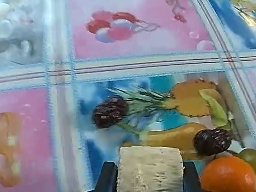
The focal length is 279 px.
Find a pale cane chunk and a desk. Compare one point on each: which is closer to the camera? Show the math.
Pale cane chunk: at (148, 183), depth ≈ 10.2 cm
Desk: at (142, 28), depth ≈ 24.8 cm
Compare the depths: 10.2 < 24.8
Closer: pale cane chunk
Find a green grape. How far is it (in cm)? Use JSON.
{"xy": [254, 161], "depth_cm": 17.4}
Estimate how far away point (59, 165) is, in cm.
16.9
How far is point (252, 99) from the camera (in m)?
0.230
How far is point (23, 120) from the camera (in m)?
0.180
